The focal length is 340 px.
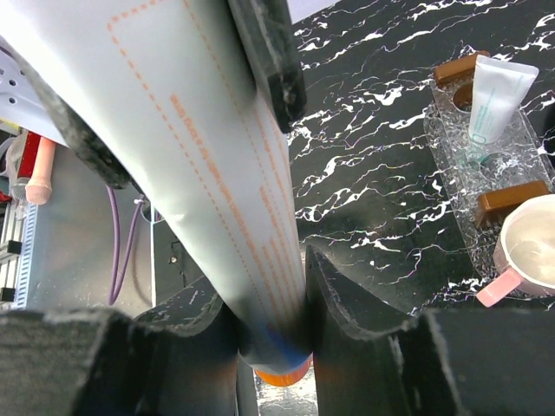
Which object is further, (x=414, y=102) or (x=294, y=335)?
(x=414, y=102)

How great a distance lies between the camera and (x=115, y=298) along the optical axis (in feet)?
1.993

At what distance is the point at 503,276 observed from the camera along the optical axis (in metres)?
0.302

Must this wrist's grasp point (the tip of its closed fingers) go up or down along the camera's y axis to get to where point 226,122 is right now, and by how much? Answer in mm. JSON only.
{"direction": "up", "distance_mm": 36}

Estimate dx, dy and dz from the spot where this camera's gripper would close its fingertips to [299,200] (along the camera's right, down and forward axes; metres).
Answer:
(0.030, -0.036, 0.372)

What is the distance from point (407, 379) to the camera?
39mm

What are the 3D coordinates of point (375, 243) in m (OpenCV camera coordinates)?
(0.128, 0.042, 0.457)

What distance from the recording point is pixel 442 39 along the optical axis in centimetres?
50.8

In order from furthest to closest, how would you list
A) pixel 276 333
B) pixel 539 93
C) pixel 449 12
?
pixel 449 12
pixel 539 93
pixel 276 333

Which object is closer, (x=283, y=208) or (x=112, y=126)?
(x=112, y=126)

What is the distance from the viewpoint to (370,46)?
1.824 feet

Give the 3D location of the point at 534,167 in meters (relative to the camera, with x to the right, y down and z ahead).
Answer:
(0.260, -0.045, 0.344)

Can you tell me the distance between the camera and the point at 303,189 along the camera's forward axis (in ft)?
1.725

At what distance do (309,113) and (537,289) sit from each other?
39.7cm

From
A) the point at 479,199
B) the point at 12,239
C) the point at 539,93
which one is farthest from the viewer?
the point at 12,239

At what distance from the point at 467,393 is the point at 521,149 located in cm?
41.0

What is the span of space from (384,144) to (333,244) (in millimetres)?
165

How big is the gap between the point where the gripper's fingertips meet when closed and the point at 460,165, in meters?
0.337

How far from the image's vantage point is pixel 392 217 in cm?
45.9

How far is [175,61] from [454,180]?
45.8cm

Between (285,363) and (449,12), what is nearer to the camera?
(285,363)

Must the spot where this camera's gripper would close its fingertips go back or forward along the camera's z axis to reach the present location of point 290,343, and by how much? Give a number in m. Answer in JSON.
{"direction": "back", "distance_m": 0.037}

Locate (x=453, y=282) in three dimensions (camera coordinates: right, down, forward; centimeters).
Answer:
(20.9, 8.6, 40.7)

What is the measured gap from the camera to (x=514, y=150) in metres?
0.357

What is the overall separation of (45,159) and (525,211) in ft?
2.993

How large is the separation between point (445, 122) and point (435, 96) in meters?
0.036

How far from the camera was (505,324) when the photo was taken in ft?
0.111
